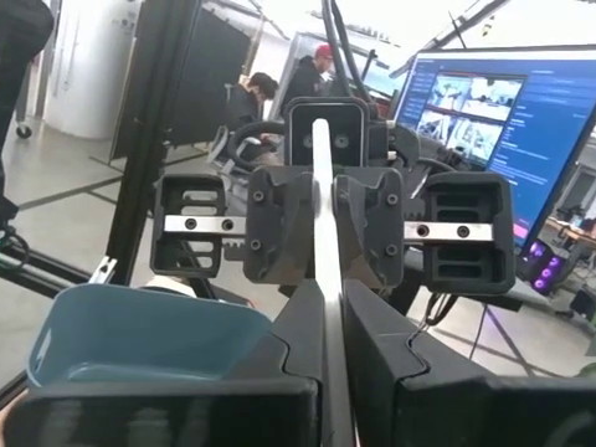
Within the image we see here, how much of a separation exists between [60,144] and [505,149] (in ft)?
13.425

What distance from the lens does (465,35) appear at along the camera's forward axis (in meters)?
3.662

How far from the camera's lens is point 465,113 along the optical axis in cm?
106.7

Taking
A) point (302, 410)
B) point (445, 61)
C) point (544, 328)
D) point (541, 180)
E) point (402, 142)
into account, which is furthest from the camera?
point (544, 328)

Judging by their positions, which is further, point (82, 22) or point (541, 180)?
point (82, 22)

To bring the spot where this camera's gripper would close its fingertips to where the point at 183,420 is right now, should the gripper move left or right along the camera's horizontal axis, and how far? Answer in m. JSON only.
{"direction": "left", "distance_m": 0.019}

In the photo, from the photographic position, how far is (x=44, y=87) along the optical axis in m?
3.853

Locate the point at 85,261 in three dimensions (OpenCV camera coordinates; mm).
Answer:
(-1207, 214, 2248)

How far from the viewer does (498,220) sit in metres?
0.210

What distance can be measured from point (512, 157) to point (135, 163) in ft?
2.583

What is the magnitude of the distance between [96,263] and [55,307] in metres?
2.025

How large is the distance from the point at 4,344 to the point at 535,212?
1848 millimetres

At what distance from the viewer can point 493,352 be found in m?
3.085

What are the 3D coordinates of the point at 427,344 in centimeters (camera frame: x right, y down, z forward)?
(2.2, 2.1, 6.9)

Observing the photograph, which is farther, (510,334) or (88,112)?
(88,112)

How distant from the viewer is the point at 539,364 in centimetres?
312.7

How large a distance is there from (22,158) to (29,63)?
329.1cm

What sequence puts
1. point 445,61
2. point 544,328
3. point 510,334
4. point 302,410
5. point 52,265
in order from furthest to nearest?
point 544,328 → point 510,334 → point 445,61 → point 52,265 → point 302,410

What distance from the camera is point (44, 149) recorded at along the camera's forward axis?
3601 mm

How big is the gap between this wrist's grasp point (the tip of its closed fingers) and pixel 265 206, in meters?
0.087

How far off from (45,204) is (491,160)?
277.4 cm

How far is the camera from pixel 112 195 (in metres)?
3.198

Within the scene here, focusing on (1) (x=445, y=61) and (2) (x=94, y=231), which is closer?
(1) (x=445, y=61)

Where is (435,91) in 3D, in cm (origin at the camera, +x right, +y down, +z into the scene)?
(40.6, -39.2, 120.0)

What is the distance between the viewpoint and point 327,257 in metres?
0.115

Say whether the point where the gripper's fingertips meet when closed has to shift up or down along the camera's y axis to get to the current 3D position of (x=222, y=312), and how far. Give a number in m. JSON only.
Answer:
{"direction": "down", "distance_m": 0.103}

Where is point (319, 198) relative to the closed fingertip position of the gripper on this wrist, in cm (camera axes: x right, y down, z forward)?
(-0.1, -2.8, 2.8)
